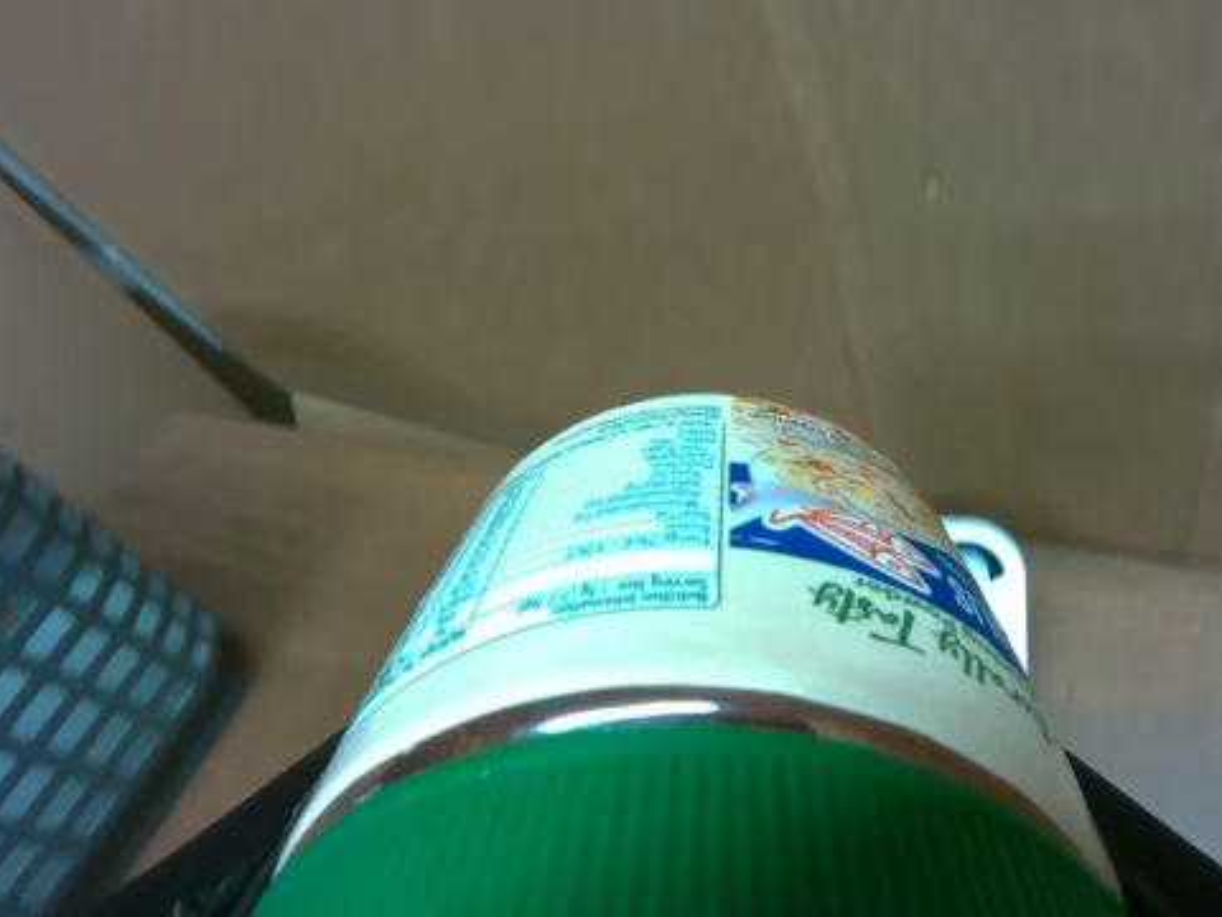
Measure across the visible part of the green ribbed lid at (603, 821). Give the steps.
Real size ≈ 5.1 cm
Edges: (337, 821), (1029, 821)
Apparent size = 1029 − 337 = 692 px
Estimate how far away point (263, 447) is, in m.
0.745
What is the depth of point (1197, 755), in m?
0.351
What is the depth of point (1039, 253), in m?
0.296
